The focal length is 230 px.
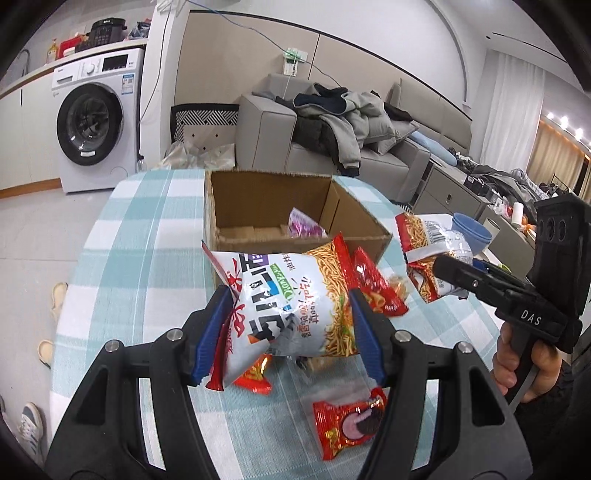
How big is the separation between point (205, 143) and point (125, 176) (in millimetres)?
901

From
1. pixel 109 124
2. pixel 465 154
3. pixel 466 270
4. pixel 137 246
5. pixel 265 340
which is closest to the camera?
pixel 265 340

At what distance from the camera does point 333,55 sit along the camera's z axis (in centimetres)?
184.8

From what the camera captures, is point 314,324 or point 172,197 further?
point 172,197

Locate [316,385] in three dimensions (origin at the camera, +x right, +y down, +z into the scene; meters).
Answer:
(0.035, 0.198, 0.243)

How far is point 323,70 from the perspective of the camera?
193.9 cm

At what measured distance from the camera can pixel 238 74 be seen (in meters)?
1.726

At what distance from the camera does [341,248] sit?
14.7 cm

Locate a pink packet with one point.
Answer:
(303, 223)

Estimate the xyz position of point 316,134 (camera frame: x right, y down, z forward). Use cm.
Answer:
(17.3, -62.1, 135.2)

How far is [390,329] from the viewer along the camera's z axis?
7.9cm

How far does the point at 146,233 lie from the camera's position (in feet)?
1.287

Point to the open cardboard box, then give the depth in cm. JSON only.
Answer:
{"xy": [259, 207], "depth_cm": 43.0}

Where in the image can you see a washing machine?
[96, 126]

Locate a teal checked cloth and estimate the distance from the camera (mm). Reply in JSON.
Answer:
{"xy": [148, 229], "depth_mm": 403}

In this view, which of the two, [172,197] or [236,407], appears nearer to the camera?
[236,407]

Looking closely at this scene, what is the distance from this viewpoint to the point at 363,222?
36.7cm

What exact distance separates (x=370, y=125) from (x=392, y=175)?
0.512 m

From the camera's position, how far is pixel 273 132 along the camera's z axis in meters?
1.250

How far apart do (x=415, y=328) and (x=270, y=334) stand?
1.182ft

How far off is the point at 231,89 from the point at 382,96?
1.838 m

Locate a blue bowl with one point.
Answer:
[473, 229]
